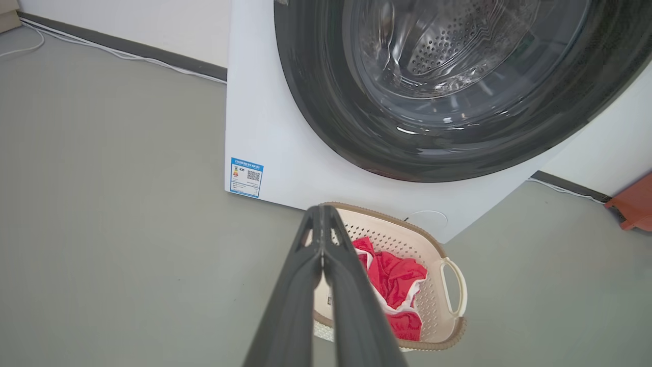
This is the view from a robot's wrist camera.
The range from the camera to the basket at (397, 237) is 56.8 cm.
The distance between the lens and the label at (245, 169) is 57.0 cm.
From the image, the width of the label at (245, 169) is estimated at 7.2 cm.
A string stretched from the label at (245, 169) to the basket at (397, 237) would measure 37.5 cm.
